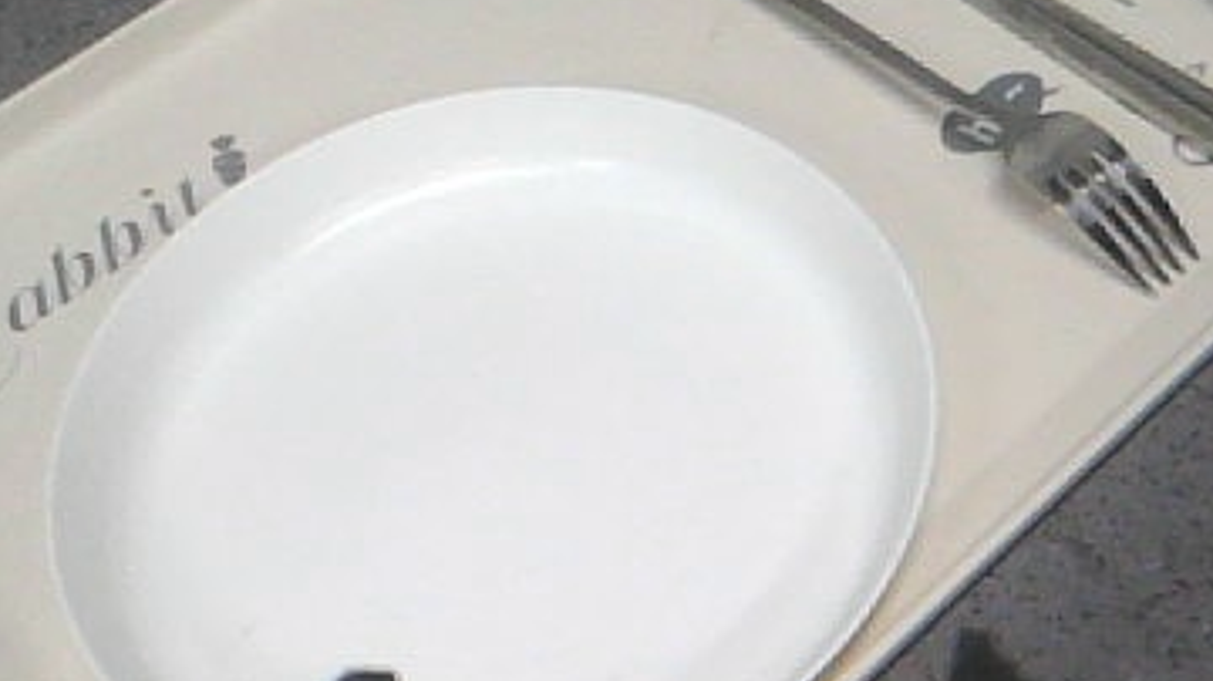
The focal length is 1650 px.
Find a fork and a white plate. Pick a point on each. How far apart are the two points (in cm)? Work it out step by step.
Fork: at (1066, 156), depth ~ 37.2 cm
White plate: at (520, 402), depth ~ 36.5 cm
Offset in the image plane ~ 13.4 cm
Depth offset = 37.2 - 36.5 = 0.7 cm
Straight-line distance = sqrt(offset in the image plane**2 + depth offset**2) = sqrt(13.4**2 + 0.7**2) = 13.4 cm
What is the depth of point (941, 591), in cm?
32.1
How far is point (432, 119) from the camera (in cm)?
39.7
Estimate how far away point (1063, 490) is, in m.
0.34
